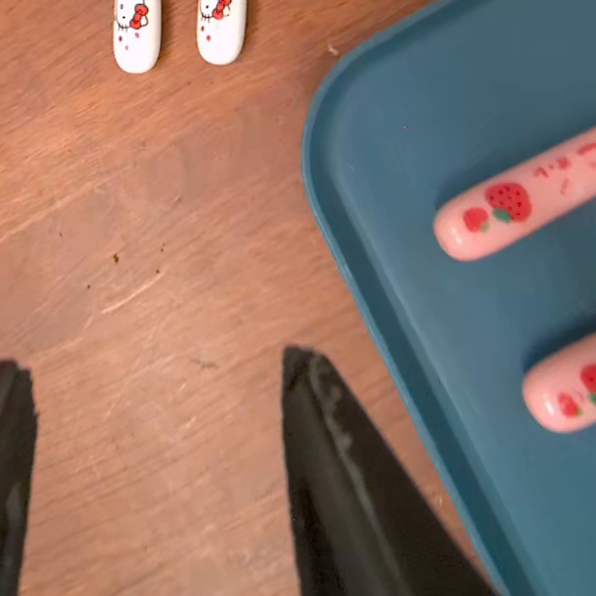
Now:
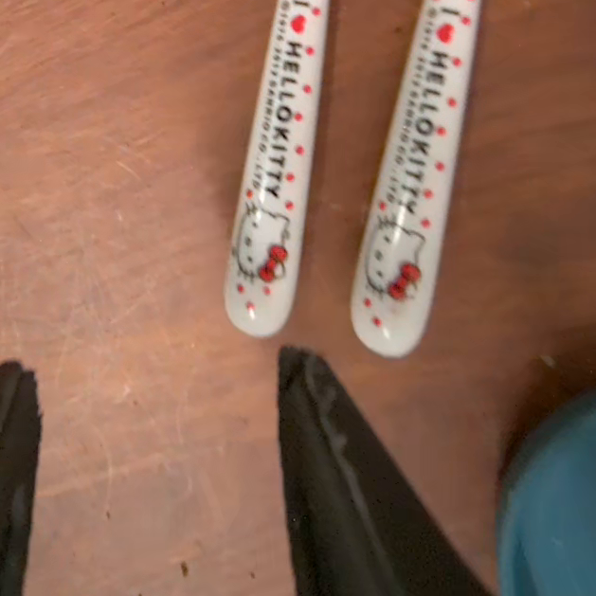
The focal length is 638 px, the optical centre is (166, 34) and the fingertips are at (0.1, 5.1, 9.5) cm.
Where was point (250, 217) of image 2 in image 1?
out of view
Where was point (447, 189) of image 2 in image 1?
out of view
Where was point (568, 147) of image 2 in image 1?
out of view
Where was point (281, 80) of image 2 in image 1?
out of view
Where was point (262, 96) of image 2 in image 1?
out of view
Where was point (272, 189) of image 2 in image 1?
out of view
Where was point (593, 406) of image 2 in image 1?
[352, 60]
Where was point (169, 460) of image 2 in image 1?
[96, 185]
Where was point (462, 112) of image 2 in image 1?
out of view
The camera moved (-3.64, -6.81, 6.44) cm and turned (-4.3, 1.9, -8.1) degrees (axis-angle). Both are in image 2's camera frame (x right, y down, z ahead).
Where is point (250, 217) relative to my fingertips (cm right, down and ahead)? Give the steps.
In image 1: out of view, so can't triangulate
Depth ≈ 14.0 cm
Right of the camera ≈ 1.9 cm
Down from the camera ≈ 3.8 cm
Offset = (right, down, depth) − fingertips = (1.9, 3.8, 14.0) − (0.1, 5.1, 9.5) = (1.8, -1.3, 4.5) cm
Would the fingertips close on that exact spot? no
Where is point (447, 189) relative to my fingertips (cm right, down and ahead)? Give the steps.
In image 1: out of view, so can't triangulate
Depth ≈ 13.2 cm
Right of the camera ≈ 5.8 cm
Down from the camera ≈ 3.0 cm
Offset = (right, down, depth) − fingertips = (5.8, 3.0, 13.2) − (0.1, 5.1, 9.5) = (5.7, -2.1, 3.7) cm
Would the fingertips close on that exact spot? no
